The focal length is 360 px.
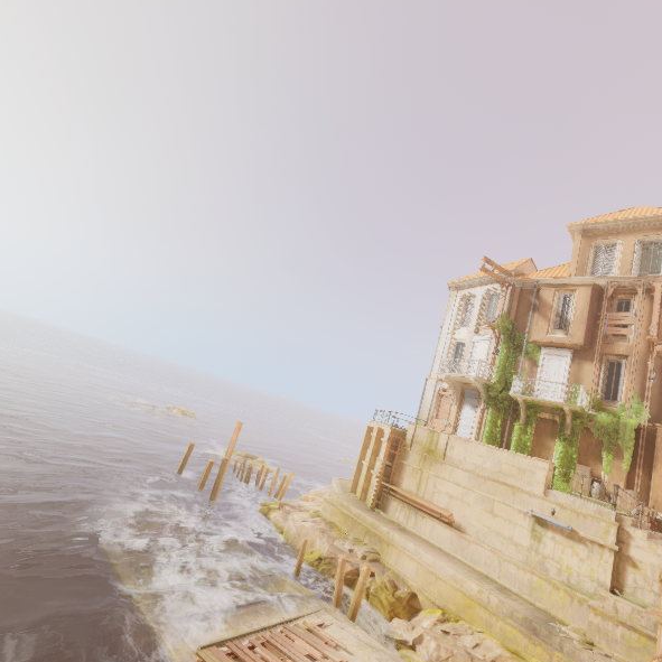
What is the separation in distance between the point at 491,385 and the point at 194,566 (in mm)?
19810

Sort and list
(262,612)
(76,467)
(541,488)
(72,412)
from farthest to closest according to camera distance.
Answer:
(72,412), (76,467), (541,488), (262,612)

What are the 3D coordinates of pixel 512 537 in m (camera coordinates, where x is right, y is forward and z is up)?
(8.15, 16.43, -9.30)

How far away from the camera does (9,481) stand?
62.7 feet

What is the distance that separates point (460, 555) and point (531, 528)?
3676 millimetres

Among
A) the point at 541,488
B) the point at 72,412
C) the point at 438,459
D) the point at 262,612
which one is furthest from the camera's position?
the point at 72,412

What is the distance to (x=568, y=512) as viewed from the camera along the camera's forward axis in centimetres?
1526

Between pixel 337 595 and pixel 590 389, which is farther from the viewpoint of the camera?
pixel 590 389

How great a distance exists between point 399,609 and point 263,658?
7.68 metres

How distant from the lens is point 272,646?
11.2 m

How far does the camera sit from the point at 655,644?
11.9m

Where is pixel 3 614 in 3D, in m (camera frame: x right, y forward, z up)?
(-10.06, 10.76, -8.71)

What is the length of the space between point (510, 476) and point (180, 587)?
1505 centimetres

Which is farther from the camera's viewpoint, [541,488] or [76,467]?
[76,467]

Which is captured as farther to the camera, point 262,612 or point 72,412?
point 72,412

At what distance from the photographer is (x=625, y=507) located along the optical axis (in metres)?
16.8

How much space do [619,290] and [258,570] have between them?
82.9 ft

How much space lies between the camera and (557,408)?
834 inches

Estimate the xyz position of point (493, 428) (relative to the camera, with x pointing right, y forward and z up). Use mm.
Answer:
(10342, 23229, -6248)

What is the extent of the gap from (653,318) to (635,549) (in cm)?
1179

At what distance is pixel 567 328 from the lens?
22.7 metres

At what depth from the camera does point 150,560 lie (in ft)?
48.1

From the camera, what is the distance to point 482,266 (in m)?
24.7
